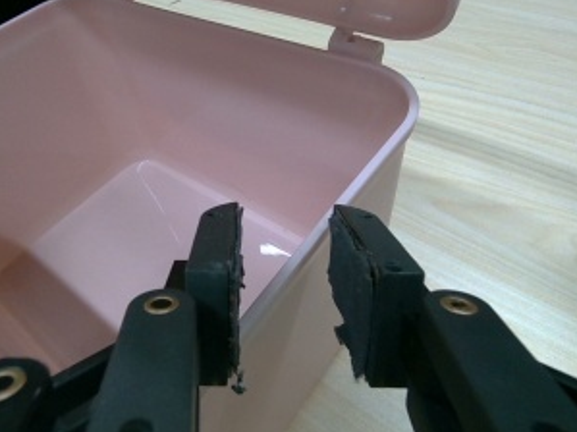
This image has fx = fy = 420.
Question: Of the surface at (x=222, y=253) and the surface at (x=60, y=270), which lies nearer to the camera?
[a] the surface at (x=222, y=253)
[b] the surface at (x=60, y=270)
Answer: a

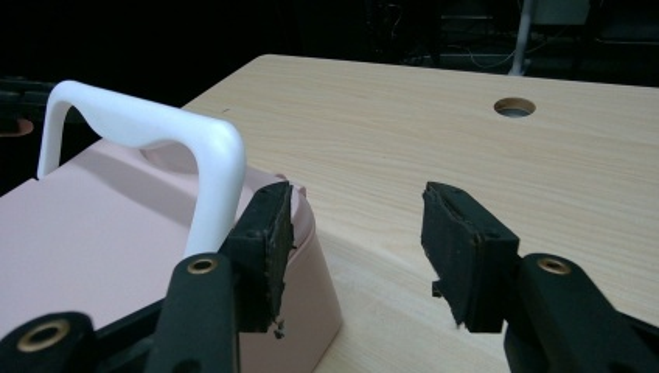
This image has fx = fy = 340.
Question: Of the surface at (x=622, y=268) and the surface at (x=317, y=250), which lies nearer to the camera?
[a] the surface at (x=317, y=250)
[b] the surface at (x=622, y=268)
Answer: a

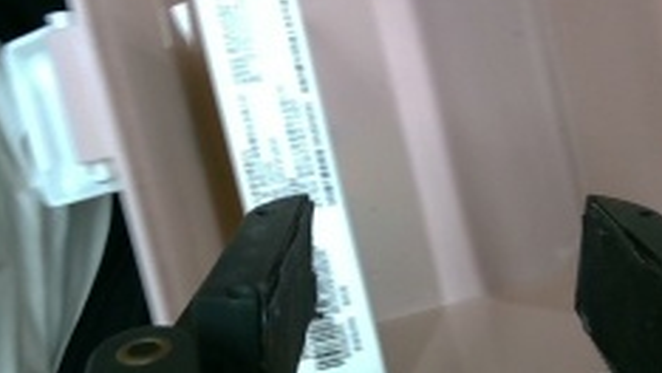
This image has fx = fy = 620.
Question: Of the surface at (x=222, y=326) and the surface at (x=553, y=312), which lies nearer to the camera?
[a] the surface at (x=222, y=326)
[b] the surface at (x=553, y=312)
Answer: a

